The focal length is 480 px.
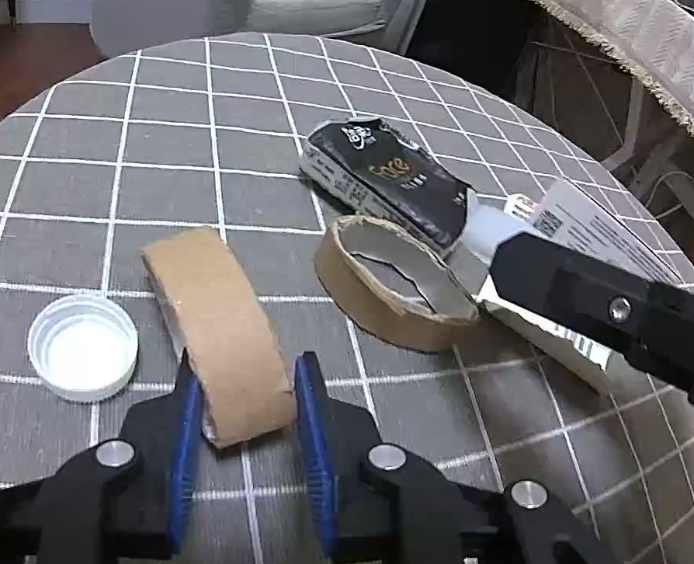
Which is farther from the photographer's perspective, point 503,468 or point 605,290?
point 503,468

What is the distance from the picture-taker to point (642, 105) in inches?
36.18

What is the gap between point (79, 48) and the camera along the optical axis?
111.3 cm

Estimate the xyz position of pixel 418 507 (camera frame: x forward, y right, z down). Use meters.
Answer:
(0.071, 0.013, 0.036)

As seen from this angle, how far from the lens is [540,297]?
0.380 feet

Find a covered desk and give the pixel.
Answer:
(641,33)

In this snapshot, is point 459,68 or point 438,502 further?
point 459,68

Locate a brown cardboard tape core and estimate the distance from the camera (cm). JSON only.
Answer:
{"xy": [222, 332], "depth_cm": 10.8}

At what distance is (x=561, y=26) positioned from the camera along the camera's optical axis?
1364 mm

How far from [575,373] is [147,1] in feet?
3.052

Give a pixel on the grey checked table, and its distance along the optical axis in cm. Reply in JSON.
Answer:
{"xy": [129, 165], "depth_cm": 17.3}

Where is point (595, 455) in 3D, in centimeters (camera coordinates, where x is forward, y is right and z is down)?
(16.6, 10.3, 7.0)

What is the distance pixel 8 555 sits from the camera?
0.055 m

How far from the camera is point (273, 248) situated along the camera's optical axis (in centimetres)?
17.3

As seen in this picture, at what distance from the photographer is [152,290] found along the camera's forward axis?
14.3cm

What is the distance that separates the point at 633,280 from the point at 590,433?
102mm

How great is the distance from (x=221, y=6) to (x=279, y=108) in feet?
1.973

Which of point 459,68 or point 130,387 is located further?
point 459,68

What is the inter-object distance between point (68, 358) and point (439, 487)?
0.102 meters

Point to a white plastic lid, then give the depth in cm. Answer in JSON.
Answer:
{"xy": [82, 347], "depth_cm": 11.9}

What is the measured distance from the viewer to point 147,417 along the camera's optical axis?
8.9 cm
